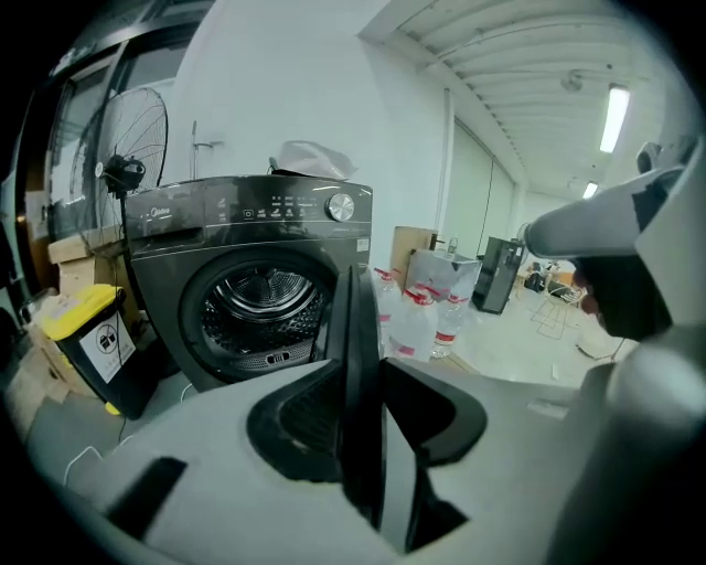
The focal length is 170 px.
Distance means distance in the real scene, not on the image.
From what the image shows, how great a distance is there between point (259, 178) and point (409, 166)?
55.84 inches

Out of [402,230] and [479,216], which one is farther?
[479,216]

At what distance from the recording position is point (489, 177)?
2.207 m

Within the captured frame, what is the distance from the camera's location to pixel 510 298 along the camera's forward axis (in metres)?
2.525

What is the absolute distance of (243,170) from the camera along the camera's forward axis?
0.744m

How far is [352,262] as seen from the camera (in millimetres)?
448

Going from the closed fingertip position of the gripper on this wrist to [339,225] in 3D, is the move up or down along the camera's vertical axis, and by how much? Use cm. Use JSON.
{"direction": "up", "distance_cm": 18.4}

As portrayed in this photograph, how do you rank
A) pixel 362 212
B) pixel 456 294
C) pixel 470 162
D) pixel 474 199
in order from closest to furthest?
pixel 362 212 → pixel 456 294 → pixel 470 162 → pixel 474 199

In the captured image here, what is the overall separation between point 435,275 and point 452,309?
1.144 ft

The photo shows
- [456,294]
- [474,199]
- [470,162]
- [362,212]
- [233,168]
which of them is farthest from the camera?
[474,199]

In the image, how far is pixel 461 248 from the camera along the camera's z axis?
2.386 meters

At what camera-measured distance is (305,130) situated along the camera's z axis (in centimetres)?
80.4

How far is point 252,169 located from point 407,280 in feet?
5.152

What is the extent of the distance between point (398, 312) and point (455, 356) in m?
0.813

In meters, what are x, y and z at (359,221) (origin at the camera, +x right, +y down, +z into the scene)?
(0.006, -0.151, 0.413)

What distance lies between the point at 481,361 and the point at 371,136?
2044mm

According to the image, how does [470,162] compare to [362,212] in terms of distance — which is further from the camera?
[470,162]

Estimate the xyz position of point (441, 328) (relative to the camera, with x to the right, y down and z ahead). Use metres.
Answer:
(0.588, 0.334, 1.055)

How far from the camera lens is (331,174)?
0.354m

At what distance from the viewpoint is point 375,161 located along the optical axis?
1.098 metres

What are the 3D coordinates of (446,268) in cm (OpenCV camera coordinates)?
(70.1, -8.9, 121.2)

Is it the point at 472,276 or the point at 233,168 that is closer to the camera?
the point at 233,168

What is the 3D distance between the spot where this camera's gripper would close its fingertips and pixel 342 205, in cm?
33.9

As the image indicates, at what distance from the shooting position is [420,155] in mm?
1256

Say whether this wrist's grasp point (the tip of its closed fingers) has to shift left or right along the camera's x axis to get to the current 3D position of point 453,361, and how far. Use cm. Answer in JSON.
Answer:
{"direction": "right", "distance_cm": 75.8}

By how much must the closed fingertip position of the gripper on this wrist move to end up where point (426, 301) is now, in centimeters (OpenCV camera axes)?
(34.3, 5.7, 69.0)

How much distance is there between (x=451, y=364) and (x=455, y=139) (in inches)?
99.61
